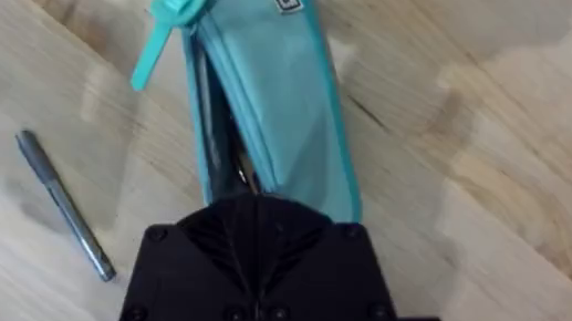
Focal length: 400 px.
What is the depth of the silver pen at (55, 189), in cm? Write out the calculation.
True size ≈ 14.1 cm
Edges: (21, 131), (109, 279)
Size in the image = √((109 - 21)² + (279 - 131)²) = 172 px
Depth = focal length · true size / size in the image = 400 · 14.1 / 172 = 32.8 cm
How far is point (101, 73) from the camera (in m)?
0.302
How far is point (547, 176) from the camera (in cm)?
26.6
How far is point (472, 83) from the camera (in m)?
0.258
